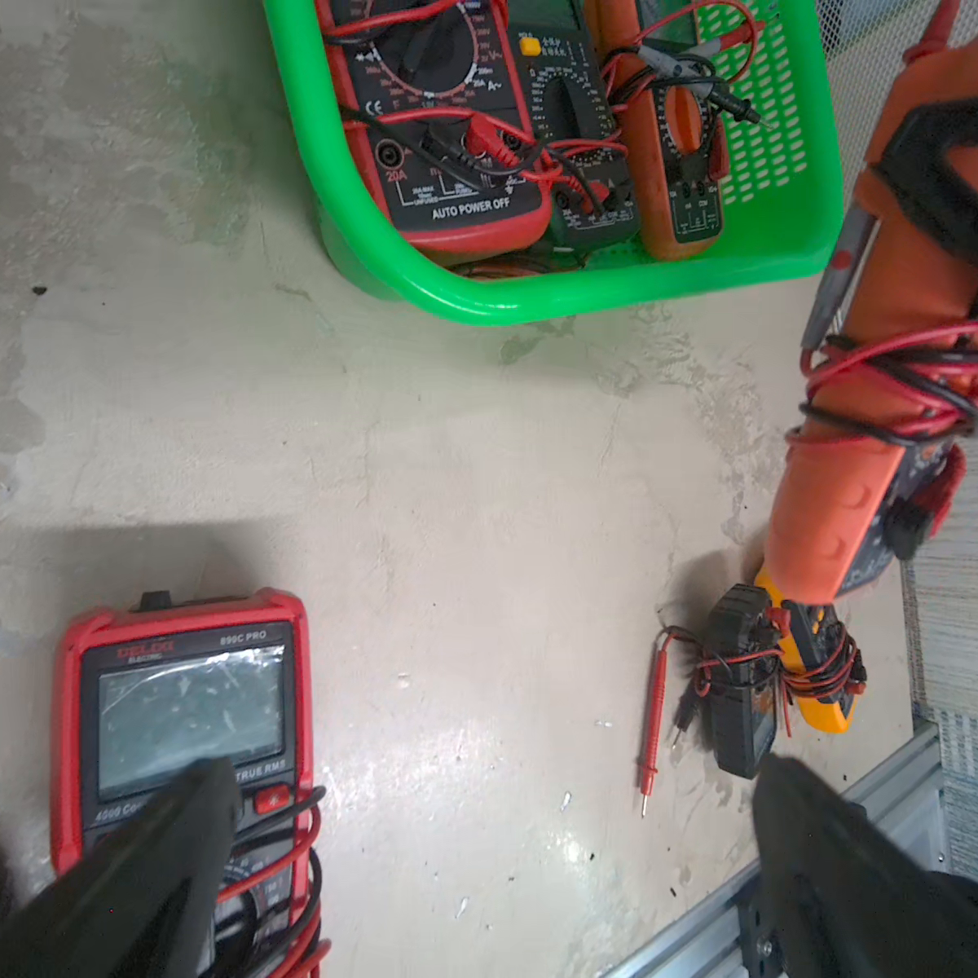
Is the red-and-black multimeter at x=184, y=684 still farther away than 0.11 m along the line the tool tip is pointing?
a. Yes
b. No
b
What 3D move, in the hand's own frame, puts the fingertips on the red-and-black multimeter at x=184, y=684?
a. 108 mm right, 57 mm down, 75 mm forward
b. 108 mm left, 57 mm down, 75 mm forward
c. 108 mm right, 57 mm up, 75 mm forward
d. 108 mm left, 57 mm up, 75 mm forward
b
